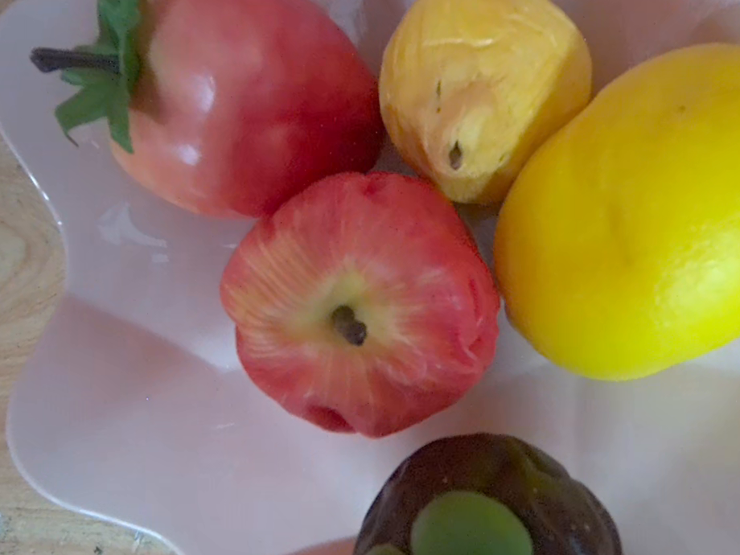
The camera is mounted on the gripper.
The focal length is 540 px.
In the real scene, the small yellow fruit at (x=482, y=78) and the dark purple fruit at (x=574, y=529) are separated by 3.8 in, point to point.
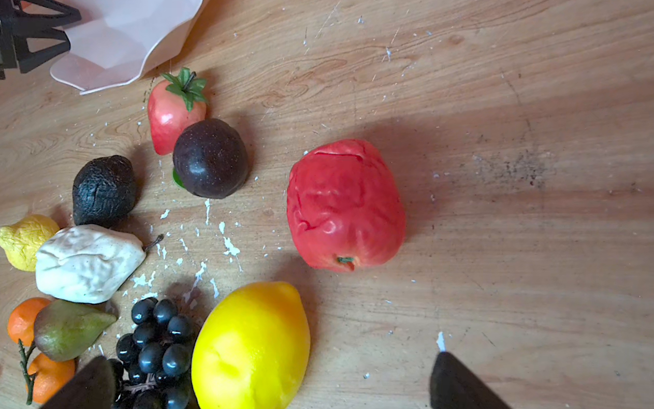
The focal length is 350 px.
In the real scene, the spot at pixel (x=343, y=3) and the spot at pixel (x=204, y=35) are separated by 6.5 in, point to point.
